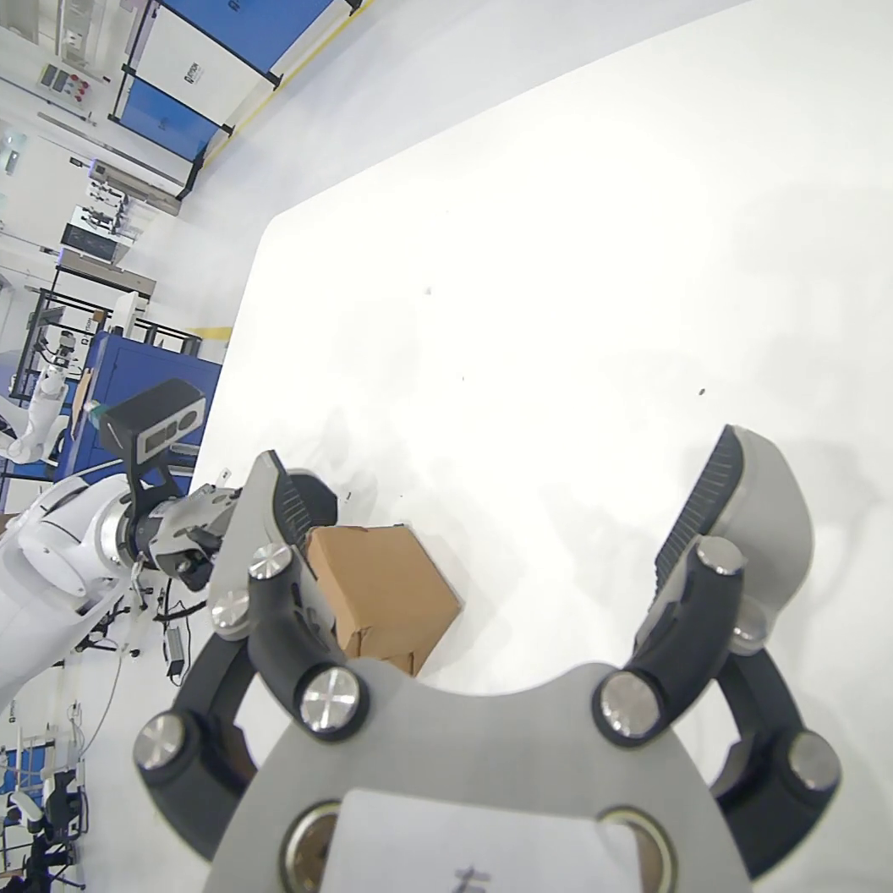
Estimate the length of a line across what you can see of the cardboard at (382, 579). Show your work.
Physical size ≈ 10.7 cm
Opposite edges: (362, 527), (418, 672)
Size in the image = √((418 − 362)² + (672 − 527)²) = 155 px
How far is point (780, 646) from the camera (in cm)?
17.0
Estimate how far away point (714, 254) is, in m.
0.22
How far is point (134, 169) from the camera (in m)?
4.60
